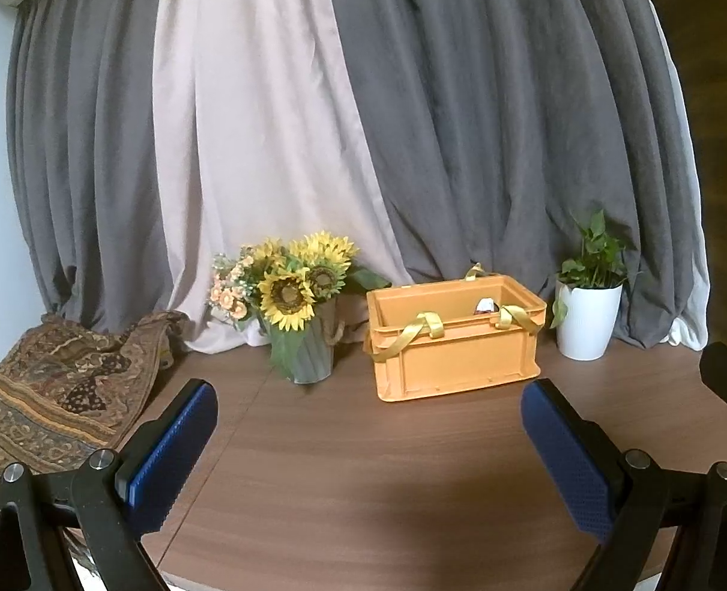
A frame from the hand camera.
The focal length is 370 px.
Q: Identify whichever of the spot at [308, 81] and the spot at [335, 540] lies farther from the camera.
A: the spot at [308, 81]
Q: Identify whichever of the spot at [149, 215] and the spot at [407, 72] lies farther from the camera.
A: the spot at [149, 215]
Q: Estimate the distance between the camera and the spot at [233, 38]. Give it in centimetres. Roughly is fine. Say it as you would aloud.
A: fifty-eight centimetres
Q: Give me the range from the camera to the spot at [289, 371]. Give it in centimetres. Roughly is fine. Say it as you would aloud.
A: seventy-one centimetres
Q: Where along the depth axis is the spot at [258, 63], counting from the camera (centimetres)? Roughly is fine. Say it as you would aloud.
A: sixty-one centimetres
